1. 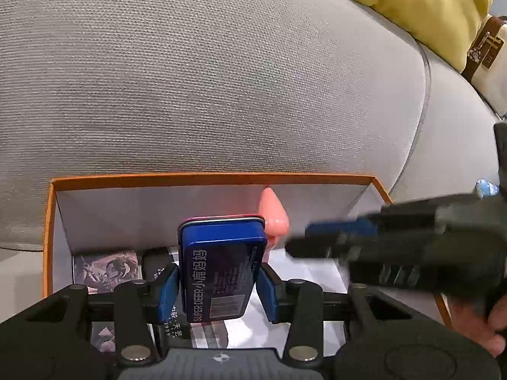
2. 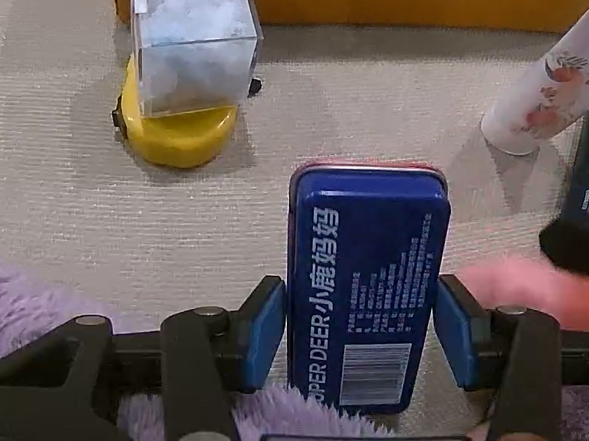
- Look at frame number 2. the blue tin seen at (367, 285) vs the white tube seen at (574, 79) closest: the blue tin
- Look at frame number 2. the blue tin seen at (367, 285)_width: 0.037 m
